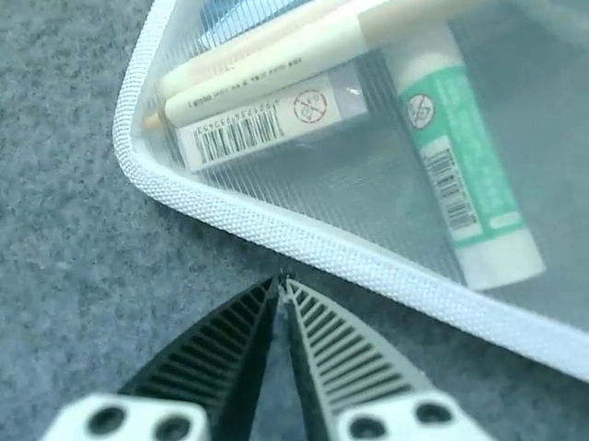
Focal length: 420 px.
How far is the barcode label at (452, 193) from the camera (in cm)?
12.9
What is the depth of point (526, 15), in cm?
13.2
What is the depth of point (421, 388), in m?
0.08
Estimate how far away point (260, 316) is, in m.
0.11
